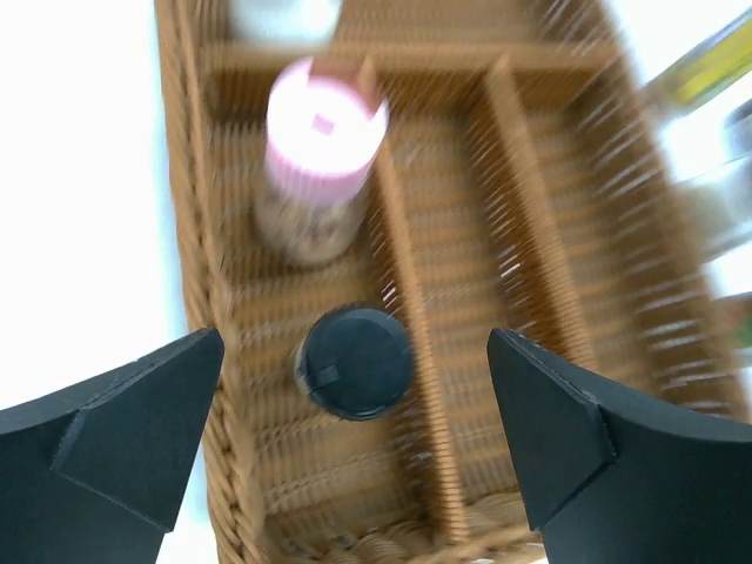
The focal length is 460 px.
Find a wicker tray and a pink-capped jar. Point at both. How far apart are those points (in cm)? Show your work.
Wicker tray: at (525, 214), depth ≈ 26.7 cm
Pink-capped jar: at (327, 114), depth ≈ 17.9 cm
Difference in the image plane ≈ 11.1 cm
Depth difference = 26.7 - 17.9 = 8.8 cm
Straight-line distance = √(difference in the image plane² + depth difference²) = √(11.1² + 8.8²) = 14.2 cm
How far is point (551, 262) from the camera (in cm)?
25.2
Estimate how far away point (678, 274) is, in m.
0.279
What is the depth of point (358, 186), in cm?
19.8
